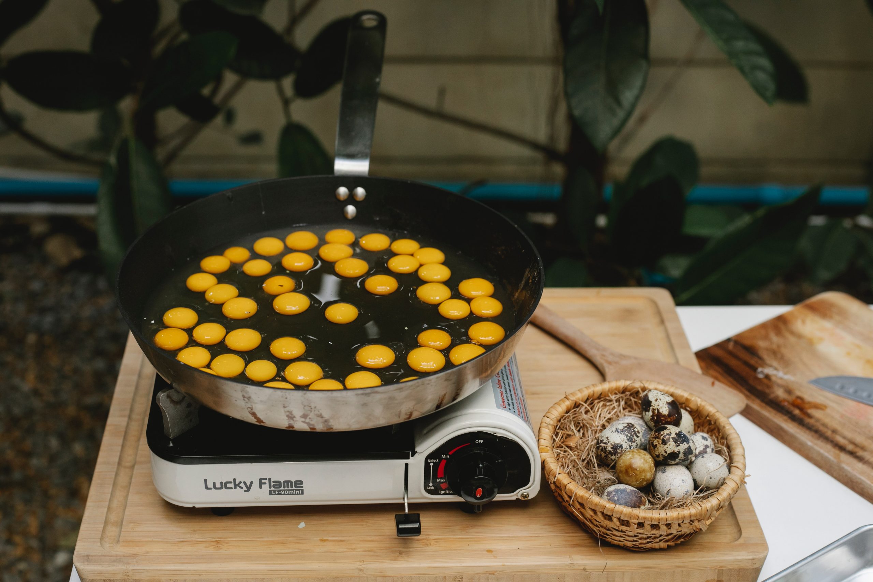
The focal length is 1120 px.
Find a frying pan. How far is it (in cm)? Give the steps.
Location: (326, 210)
Edge pixels: (133, 332), (493, 210)
Size in pixels = sqrt((493 - 133)**2 + (332 - 210)**2) = 380 px
Actual size ~ 36.8 cm
Depth = focal length * actual size / size in pixels = 1120 * 36.8 / 380 = 108.5 cm
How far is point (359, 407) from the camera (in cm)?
83.6
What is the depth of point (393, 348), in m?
0.985
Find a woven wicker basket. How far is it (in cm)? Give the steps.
Location: (627, 517)
Edge pixels: (544, 466), (738, 489)
Size in pixels = sqrt((738 - 544)**2 + (489 - 466)**2) = 195 px
Actual size ~ 16.1 cm
Depth = focal length * actual size / size in pixels = 1120 * 16.1 / 195 = 92.5 cm
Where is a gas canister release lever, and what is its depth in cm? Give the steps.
Location: (406, 517)
Edge pixels: (405, 463), (409, 537)
Size in pixels = sqrt((409 - 405)**2 + (537 - 463)**2) = 74 px
Actual size ~ 6.1 cm
Depth = focal length * actual size / size in pixels = 1120 * 6.1 / 74 = 92.3 cm
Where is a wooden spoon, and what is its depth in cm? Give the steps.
Location: (639, 365)
Edge pixels: (531, 319), (744, 406)
Size in pixels = sqrt((744 - 531)**2 + (406 - 319)**2) = 230 px
Actual size ~ 23.4 cm
Depth = focal length * actual size / size in pixels = 1120 * 23.4 / 230 = 113.9 cm
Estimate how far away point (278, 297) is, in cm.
104.8
